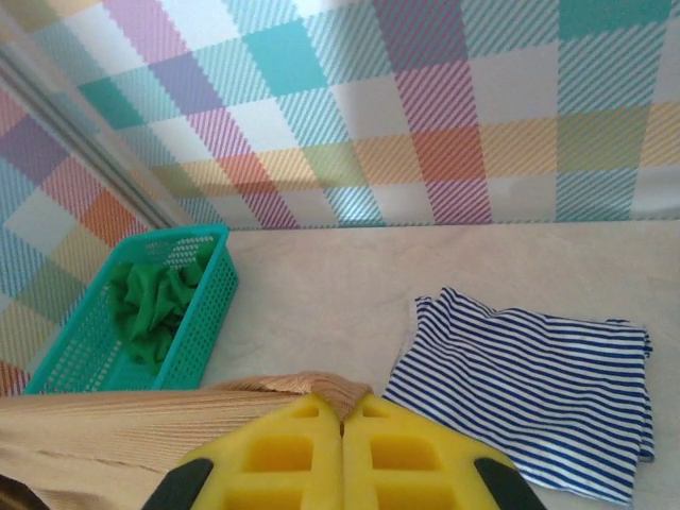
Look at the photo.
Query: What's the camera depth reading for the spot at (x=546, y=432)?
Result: 40.1 cm
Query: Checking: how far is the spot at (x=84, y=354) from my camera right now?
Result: 68.6 cm
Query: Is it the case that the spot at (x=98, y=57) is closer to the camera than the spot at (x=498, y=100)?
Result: no
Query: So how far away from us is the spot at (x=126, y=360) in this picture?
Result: 72.2 cm
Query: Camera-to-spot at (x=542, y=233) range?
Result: 58.2 cm
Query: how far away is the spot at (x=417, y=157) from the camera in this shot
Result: 58.8 cm
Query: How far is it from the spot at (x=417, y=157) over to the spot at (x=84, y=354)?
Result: 61.8 cm
